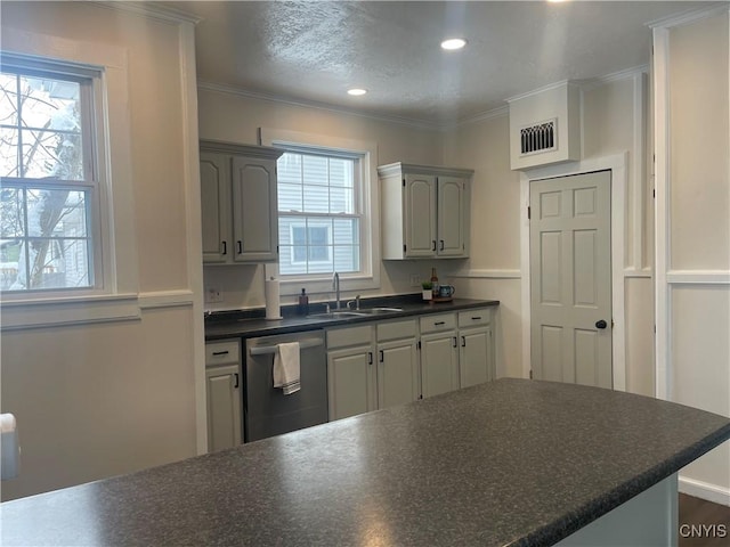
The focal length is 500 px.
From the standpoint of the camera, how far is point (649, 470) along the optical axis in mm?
1047

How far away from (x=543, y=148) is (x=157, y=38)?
2.90 meters

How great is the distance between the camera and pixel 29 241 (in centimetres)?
233

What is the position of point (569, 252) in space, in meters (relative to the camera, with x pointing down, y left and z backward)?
(-0.17, -1.64, -4.01)

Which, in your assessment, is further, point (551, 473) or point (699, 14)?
point (699, 14)

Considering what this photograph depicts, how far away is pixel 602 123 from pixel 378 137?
187 centimetres

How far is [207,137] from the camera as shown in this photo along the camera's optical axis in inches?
142

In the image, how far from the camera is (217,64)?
10.7 ft

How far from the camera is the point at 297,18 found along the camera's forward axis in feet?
8.71

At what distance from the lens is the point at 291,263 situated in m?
4.11

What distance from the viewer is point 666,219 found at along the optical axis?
2.84 metres

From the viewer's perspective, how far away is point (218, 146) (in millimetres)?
3309

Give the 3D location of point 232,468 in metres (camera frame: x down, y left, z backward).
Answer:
(0.44, 0.30, -1.11)

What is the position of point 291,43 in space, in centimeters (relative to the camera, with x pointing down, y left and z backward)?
(-137, 44, -297)

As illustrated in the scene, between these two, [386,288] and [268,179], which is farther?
[386,288]

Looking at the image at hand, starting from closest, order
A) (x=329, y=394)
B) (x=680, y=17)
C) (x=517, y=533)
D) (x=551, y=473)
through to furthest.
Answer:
(x=517, y=533) < (x=551, y=473) < (x=680, y=17) < (x=329, y=394)

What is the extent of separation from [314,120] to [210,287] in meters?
1.65

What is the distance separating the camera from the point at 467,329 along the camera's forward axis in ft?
14.3

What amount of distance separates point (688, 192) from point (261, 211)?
2642 mm

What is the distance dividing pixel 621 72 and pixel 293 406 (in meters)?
3.28

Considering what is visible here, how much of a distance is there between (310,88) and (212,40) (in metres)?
1.00

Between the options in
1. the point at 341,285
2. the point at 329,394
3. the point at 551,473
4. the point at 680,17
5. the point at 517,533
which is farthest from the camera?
the point at 341,285

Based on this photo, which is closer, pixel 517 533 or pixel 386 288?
pixel 517 533
